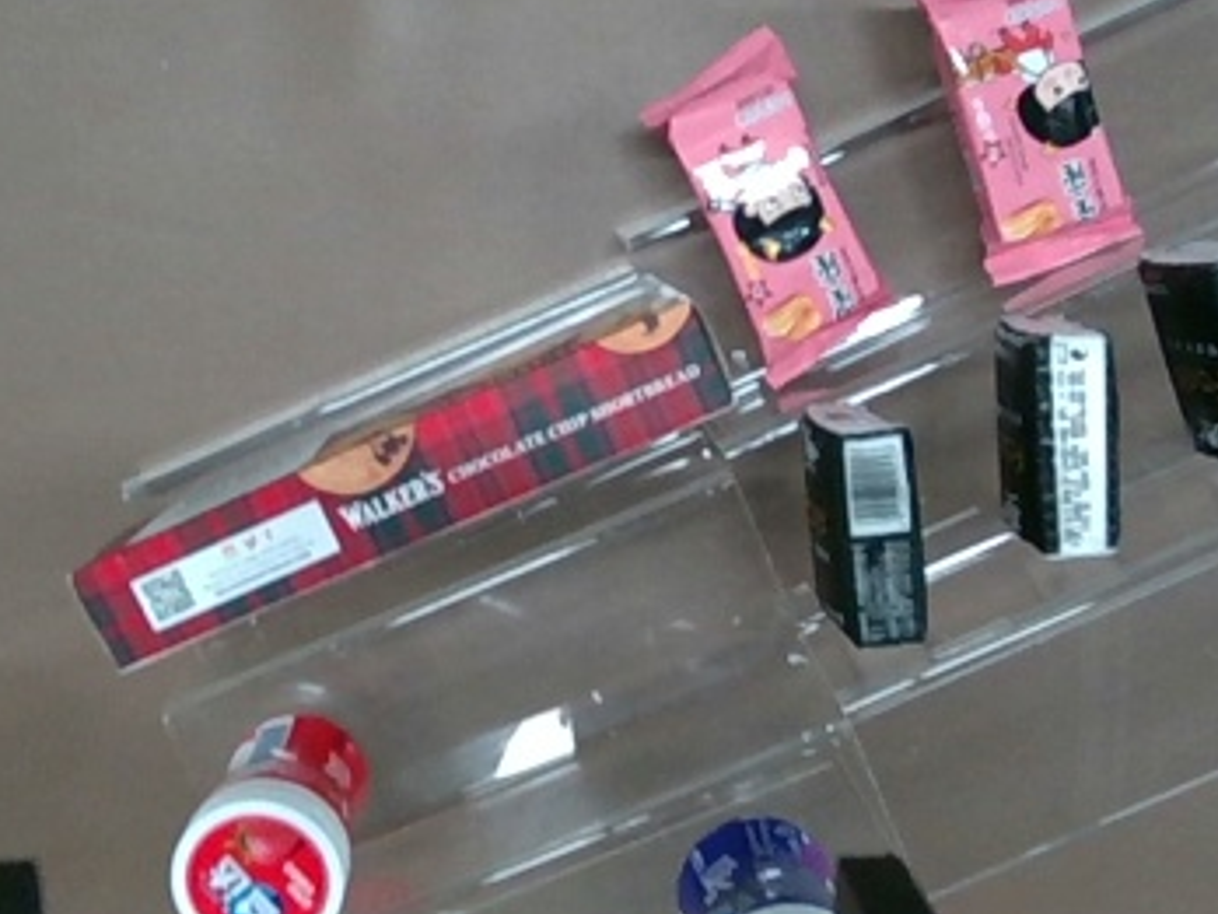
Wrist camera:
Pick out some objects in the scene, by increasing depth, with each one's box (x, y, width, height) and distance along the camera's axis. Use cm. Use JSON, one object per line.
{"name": "small black box", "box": [994, 315, 126, 242], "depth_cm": 43.3}
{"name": "small black box", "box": [802, 403, 126, 241], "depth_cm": 43.8}
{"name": "red plaid cookie box", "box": [74, 298, 658, 371], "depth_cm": 47.0}
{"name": "pink snack packet", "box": [640, 28, 249, 361], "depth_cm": 50.0}

